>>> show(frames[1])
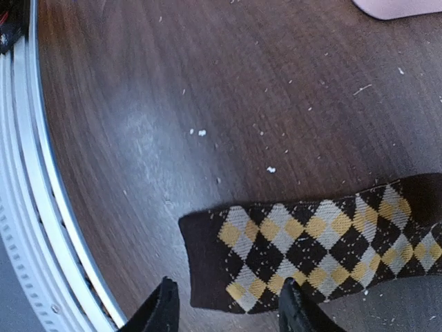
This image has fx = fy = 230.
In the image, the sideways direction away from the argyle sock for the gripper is left.
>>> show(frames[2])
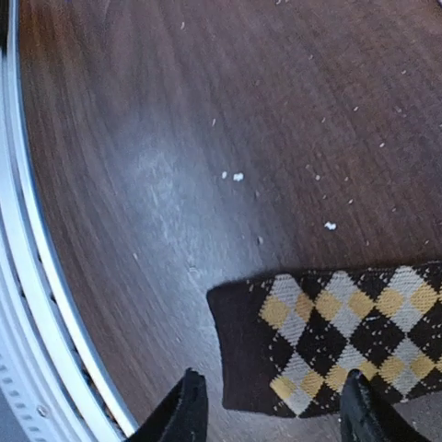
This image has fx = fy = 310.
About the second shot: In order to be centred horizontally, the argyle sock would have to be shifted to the left.
